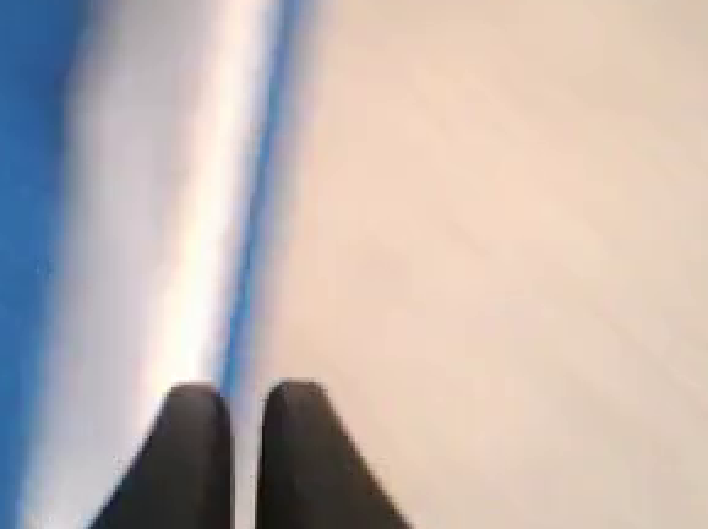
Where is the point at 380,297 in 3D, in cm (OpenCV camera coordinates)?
(0.4, 0.5, 17.1)

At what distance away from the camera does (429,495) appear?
169mm

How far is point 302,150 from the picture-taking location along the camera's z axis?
0.584 feet

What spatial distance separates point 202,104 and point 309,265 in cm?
3.1

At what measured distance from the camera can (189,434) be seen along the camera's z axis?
104mm

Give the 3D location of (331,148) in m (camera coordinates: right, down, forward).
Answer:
(-0.003, -0.017, 0.174)

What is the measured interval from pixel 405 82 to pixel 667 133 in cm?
3.8

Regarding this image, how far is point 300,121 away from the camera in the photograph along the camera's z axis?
178 millimetres

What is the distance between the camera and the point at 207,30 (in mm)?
187

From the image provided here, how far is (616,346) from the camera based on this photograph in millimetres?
148

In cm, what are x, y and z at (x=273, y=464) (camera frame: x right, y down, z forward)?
(-0.7, 1.6, 10.1)

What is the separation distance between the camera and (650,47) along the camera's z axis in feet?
0.462

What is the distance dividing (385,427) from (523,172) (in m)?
0.043

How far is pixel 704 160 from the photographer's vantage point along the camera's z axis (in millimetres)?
138

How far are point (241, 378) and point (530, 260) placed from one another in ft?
0.190

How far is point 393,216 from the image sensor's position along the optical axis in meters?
0.168
